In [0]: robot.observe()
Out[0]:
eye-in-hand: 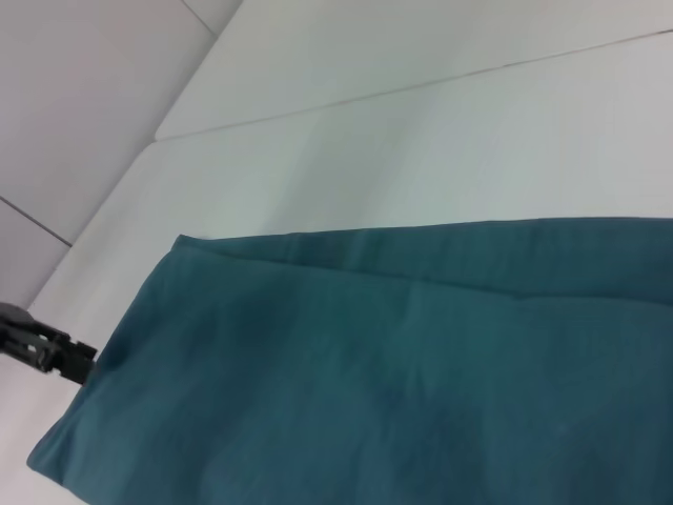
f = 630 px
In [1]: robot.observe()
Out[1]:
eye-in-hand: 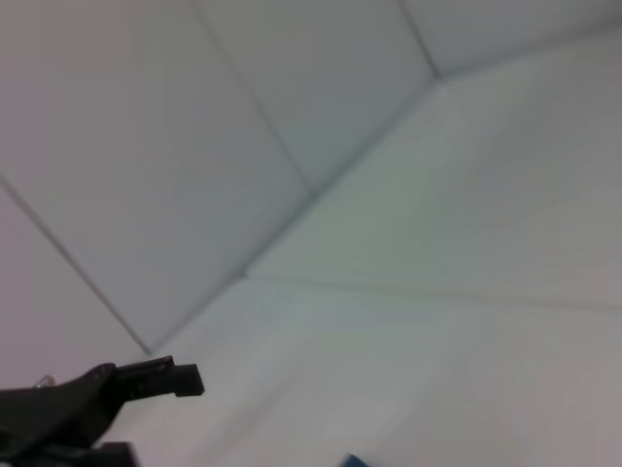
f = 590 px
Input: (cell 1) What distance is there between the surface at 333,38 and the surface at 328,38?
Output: 1.4cm
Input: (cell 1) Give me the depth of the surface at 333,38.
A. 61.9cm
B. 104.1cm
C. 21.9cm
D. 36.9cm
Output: B
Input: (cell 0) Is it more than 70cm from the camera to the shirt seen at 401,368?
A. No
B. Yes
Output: A
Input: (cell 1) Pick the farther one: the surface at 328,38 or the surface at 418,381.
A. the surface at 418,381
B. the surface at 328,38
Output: B
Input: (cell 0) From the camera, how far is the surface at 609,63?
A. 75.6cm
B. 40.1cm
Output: B
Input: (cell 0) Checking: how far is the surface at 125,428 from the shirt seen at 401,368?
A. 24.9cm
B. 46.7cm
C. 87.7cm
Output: A
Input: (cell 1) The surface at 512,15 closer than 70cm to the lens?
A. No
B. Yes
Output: A
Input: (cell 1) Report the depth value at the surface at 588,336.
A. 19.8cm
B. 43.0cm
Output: B
